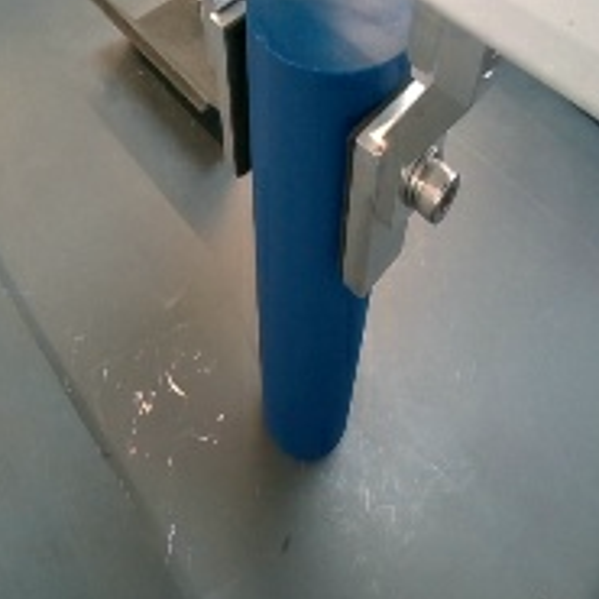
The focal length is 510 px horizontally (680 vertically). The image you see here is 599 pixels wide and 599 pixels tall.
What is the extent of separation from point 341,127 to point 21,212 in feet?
0.78

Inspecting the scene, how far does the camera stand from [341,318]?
0.16 m

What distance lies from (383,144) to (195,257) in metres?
0.18

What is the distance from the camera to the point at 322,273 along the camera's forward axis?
0.486ft

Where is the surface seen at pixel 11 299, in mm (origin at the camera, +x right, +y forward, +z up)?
(-149, 256, 0)

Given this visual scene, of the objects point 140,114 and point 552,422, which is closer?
point 552,422

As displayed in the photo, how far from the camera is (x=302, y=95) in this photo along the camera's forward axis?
0.11 metres

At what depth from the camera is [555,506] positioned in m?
0.22

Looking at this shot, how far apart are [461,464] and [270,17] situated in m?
0.17

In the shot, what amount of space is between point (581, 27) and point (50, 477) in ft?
0.64

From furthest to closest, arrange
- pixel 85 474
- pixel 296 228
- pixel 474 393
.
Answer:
1. pixel 474 393
2. pixel 85 474
3. pixel 296 228

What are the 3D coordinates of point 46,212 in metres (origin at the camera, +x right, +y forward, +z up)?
(-0.144, 0.283, 0.037)

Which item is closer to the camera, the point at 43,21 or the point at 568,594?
the point at 568,594

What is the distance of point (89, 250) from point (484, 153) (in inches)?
9.39

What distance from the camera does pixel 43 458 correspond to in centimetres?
19.1

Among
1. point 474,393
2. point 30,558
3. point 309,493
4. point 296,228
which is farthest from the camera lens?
point 474,393

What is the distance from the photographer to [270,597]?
20.0 cm

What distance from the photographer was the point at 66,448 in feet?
0.66

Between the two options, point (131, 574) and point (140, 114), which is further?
point (140, 114)

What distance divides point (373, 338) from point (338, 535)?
76 millimetres

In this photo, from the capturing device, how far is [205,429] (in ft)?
0.76

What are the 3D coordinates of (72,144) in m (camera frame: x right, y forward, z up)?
(-0.140, 0.307, 0.072)

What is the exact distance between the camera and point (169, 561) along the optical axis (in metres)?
0.20
